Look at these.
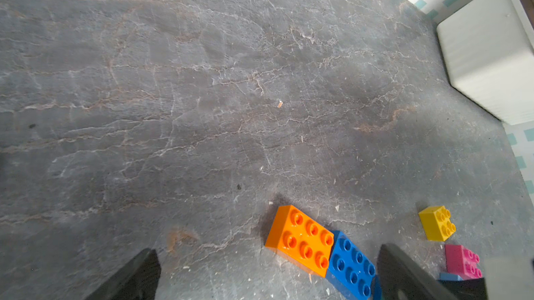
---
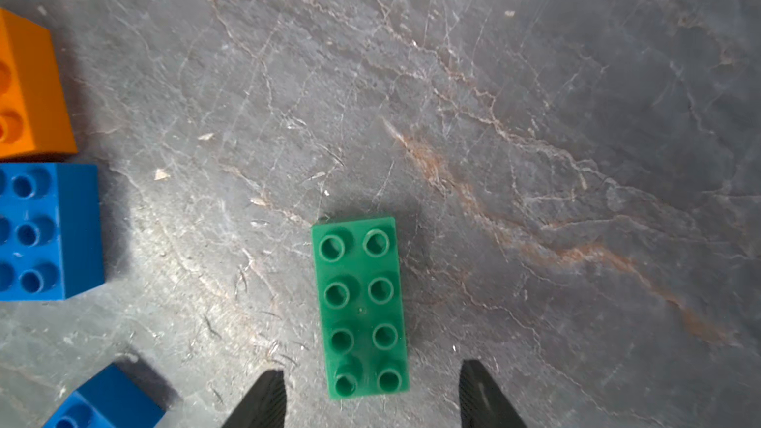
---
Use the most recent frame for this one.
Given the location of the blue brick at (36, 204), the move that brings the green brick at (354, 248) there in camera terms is 11.7 cm left, 1.5 cm up and 0.0 cm forward.
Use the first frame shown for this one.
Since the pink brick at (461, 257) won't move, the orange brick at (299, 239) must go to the right in the image to meet it.
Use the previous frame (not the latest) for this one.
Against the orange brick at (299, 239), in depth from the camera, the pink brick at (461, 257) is farther.
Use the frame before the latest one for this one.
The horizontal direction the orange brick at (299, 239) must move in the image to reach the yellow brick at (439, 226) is right.
